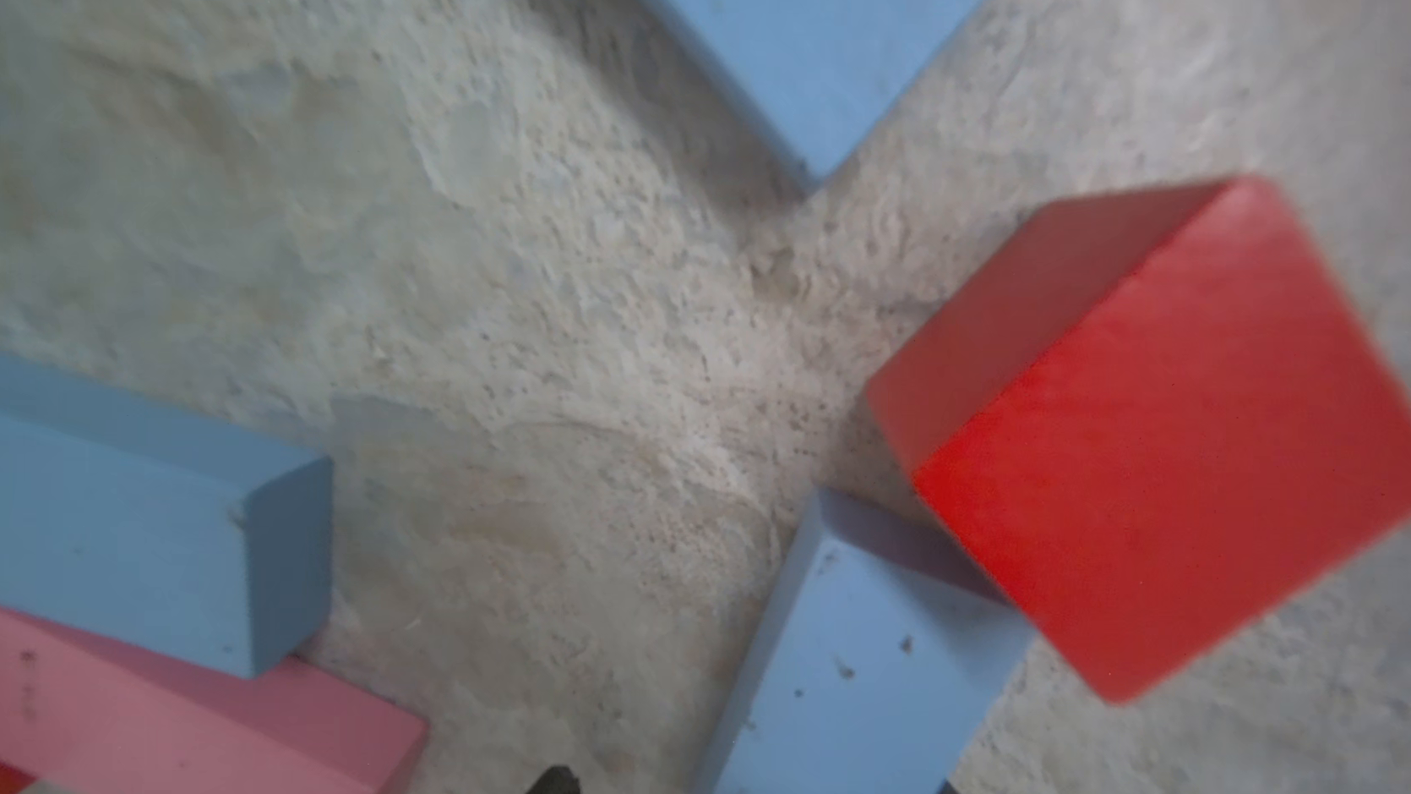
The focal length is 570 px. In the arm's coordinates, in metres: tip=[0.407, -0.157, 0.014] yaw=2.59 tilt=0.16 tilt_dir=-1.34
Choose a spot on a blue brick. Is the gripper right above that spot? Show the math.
Blue brick: pixel (843, 704)
Where the gripper would land: (744, 783)
Offset right in the picture ~ 0.014 m
Offset up in the picture ~ 0.029 m
Picture right, in the arm's axes = (cos(yaw), sin(yaw)) = (cos(2.59), sin(2.59)) = (-0.852, 0.524)
Picture up, in the arm's axes = (-sin(yaw), cos(yaw)) = (-0.524, -0.852)
Move = offset right * picture right + offset up * picture up = 0.014 * (-0.852, 0.524) + 0.029 * (-0.524, -0.852) = (-0.027, -0.017) m
Target = tip + move = (0.407, -0.157) + (-0.027, -0.017) = (0.380, -0.174) m
Distance to move = sqrt((-0.027)**2 + (-0.017)**2) = 0.032 m
Lined up (within 0.02 m)? 0.032 >= 0.02, so no
